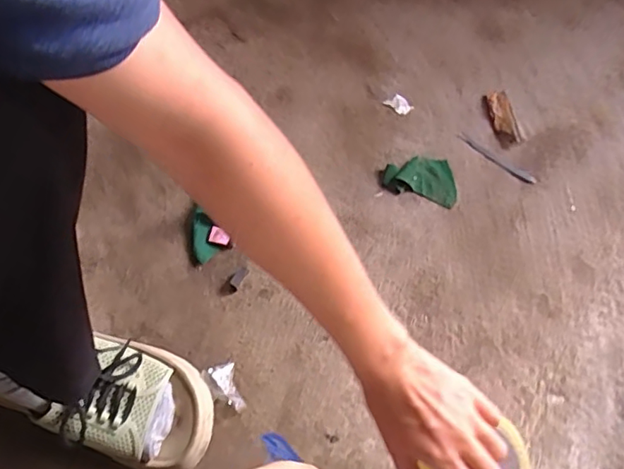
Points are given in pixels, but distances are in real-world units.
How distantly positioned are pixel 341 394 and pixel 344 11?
0.56 metres

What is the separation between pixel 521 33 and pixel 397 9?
187mm

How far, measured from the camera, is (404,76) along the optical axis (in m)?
0.74

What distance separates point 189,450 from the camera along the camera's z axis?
47.5 cm

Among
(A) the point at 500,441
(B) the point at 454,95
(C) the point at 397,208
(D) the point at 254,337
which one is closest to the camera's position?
(A) the point at 500,441

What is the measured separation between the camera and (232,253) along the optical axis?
0.61 m

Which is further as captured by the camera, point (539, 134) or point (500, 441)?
point (539, 134)

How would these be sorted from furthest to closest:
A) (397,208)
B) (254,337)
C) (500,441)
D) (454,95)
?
(454,95) → (397,208) → (254,337) → (500,441)

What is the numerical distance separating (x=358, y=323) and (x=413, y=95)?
1.529ft

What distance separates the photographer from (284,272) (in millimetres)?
324

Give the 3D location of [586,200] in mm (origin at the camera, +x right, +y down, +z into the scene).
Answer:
(336, -42, 650)

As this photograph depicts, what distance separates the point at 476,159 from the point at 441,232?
4.72 inches

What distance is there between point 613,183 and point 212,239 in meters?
0.50

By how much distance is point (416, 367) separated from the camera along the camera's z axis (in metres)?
0.39

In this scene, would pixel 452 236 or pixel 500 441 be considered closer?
pixel 500 441

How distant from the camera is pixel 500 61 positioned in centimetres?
76.0

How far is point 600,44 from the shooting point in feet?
2.52

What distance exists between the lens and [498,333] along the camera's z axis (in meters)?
0.57

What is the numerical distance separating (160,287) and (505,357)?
37.7 cm

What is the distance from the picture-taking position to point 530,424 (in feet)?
1.72

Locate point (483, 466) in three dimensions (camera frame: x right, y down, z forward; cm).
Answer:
(12.1, 16.4, 37.6)

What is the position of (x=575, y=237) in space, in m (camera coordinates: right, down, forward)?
(0.309, 0.004, 0.624)

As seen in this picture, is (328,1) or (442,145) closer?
(442,145)
